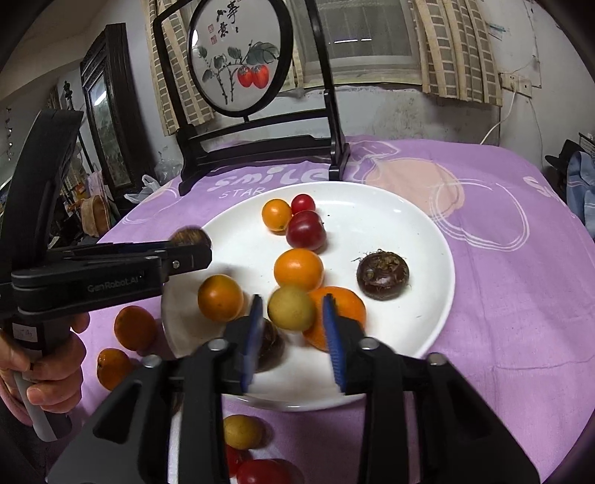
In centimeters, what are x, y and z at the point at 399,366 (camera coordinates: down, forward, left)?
(4.1, 6.3, -3.5)

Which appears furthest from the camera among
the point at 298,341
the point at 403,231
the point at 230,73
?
the point at 230,73

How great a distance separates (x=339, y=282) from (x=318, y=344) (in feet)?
0.222

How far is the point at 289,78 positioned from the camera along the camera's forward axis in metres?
0.789

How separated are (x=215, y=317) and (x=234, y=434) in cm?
9.2

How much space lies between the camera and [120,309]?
215 mm

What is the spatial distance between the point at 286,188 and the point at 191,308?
0.607ft

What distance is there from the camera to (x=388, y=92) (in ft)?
2.412

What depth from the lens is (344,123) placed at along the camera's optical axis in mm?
897

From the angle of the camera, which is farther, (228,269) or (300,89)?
(300,89)

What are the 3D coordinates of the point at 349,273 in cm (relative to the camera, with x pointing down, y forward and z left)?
(2.6, 19.8, -4.8)

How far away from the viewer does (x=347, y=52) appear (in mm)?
705

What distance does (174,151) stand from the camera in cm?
126.4

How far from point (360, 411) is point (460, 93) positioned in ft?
2.868

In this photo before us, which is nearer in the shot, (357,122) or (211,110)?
(357,122)

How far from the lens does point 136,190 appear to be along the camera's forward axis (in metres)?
1.247

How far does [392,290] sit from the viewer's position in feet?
0.511

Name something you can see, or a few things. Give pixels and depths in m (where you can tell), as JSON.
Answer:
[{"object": "plate", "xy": [428, 231], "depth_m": 0.183}, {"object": "large orange", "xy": [346, 305], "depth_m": 0.132}, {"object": "purple tablecloth", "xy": [521, 298]}, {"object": "cherry tomato", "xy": [303, 204], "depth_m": 0.255}, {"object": "small yellow-green round fruit", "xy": [292, 308], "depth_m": 0.121}, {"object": "chestnut", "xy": [190, 237], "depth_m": 0.165}]
